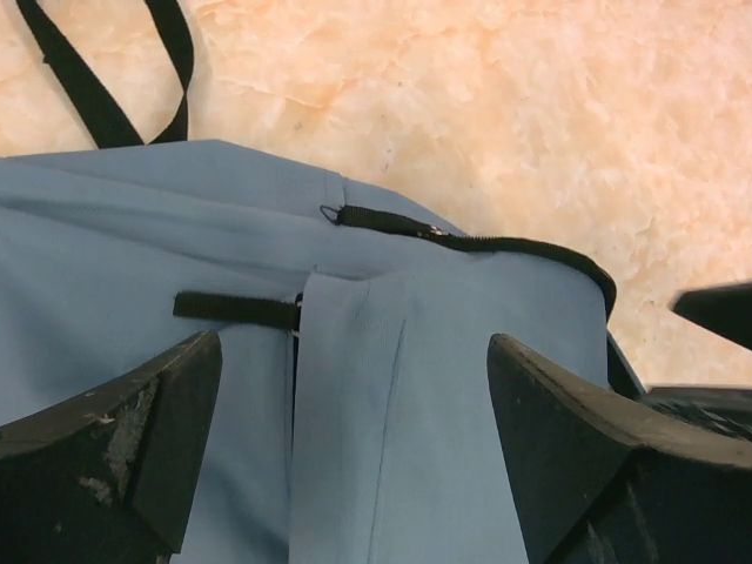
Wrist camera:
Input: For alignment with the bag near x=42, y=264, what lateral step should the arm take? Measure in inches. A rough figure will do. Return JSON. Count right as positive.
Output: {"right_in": -5}
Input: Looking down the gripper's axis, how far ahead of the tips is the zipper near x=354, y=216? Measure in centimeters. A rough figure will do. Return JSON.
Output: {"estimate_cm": 9}
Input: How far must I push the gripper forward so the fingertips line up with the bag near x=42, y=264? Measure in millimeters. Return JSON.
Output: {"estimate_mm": 52}
